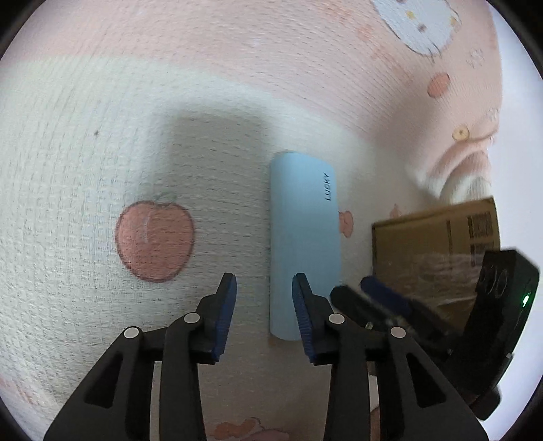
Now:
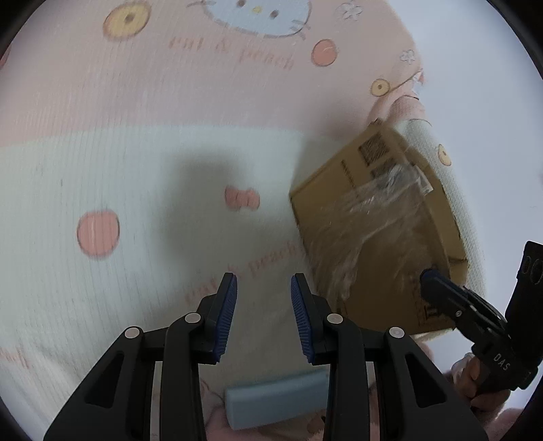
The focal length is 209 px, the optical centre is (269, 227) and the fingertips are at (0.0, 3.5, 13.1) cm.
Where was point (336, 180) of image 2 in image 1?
[436, 236]
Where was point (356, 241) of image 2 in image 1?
[433, 301]
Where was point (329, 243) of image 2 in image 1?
[405, 291]
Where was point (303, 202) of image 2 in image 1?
[389, 238]
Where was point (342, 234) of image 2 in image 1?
[422, 289]
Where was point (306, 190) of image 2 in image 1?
[397, 228]
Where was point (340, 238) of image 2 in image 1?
[419, 292]
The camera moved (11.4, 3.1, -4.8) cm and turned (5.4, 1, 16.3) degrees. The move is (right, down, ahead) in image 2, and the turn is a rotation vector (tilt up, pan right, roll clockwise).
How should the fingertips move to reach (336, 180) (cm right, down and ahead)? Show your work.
In image 1: (436, 236)
Lens distortion: too large to triangulate
Depth by eye ≈ 24.8 cm
Right of the camera ≈ 8.4 cm
Down from the camera ≈ -5.9 cm
From the fingertips = (right, down, depth) - fingertips = (8.4, -5.9, 24.8) - (0.0, 3.5, 13.1) = (8.4, -9.4, 11.7) cm
Is that point where the fingertips would close? no
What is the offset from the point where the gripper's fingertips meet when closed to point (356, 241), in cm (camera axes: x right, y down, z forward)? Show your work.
In image 1: (433, 301)
Lens distortion: too large to triangulate
Depth by eye ≈ 23.2 cm
Right of the camera ≈ 10.4 cm
Down from the camera ≈ 1.6 cm
From the fingertips = (right, down, depth) - fingertips = (10.4, 1.6, 23.2) - (0.0, 3.5, 13.1) = (10.4, -1.9, 10.1) cm
Is that point where the fingertips would close? no
